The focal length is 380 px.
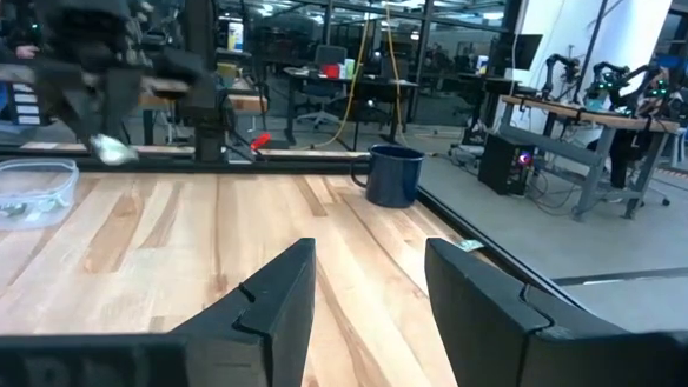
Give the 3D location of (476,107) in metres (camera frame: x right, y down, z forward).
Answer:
(1.533, -0.996, 4.439)

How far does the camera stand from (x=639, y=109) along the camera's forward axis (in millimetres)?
2925

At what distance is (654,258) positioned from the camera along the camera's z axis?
2.451 m

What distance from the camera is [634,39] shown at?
11.268 ft

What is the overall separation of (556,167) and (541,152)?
0.192 meters

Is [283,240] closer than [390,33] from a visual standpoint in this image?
Yes

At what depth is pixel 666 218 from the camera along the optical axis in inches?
126.37

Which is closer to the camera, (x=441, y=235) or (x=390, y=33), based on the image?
(x=441, y=235)

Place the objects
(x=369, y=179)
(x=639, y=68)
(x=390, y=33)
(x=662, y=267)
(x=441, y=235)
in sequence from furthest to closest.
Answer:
(x=390, y=33) → (x=639, y=68) → (x=662, y=267) → (x=369, y=179) → (x=441, y=235)

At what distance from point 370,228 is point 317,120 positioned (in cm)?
396.4

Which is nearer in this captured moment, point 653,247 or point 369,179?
point 369,179

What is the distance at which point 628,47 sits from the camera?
346.2 cm

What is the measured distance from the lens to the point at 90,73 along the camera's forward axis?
1.000ft

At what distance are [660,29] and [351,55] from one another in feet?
9.379

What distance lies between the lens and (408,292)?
42.8 centimetres

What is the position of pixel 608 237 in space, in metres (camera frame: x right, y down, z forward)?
(1.880, 0.310, 2.706)

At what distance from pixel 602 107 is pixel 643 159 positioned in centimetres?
52.1

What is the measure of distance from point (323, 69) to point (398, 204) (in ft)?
10.772

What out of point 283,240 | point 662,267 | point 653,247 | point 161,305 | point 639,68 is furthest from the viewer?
point 639,68

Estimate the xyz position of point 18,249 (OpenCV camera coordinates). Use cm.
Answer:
(-35.9, 6.2, 41.8)

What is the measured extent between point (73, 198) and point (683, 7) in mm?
4345

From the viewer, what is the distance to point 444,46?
4.536m

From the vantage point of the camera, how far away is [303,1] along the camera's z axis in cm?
397.9
